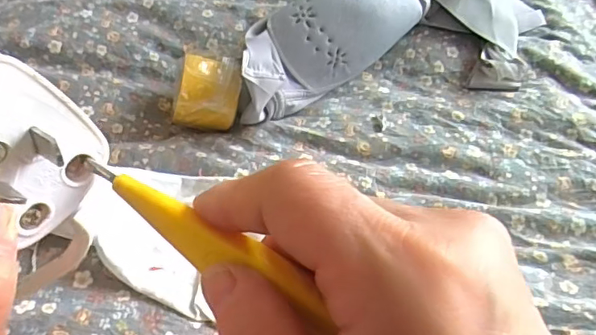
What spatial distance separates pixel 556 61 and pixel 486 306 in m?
0.459

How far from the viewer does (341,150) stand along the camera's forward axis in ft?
1.431

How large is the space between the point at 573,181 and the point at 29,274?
1.327ft

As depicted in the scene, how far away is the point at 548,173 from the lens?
0.421 m

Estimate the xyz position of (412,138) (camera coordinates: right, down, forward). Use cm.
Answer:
(9.7, -2.5, 44.0)

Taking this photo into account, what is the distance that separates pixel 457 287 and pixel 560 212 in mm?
334

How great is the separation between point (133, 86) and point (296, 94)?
0.151 m

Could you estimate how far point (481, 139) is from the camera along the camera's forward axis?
0.444m

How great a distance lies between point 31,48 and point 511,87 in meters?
0.443

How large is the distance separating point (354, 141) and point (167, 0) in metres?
0.251

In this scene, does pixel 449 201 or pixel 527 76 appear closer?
pixel 449 201

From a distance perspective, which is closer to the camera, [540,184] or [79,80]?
[540,184]

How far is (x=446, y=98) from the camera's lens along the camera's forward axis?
1.552 feet

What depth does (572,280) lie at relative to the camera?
35.8 cm

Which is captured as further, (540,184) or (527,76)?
(527,76)

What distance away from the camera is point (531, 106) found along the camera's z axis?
0.462 metres

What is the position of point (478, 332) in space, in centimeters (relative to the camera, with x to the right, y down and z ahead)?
(3.5, 3.2, 10.3)

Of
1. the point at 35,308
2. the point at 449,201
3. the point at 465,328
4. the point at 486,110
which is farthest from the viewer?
the point at 486,110

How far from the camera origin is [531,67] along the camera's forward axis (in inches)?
19.72

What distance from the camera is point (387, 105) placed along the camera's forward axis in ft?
1.535

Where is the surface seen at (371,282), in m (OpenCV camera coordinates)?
(0.015, 0.023, 0.105)

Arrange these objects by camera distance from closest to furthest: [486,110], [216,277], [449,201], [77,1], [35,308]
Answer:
[216,277]
[35,308]
[449,201]
[486,110]
[77,1]

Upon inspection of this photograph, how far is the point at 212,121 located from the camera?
441mm
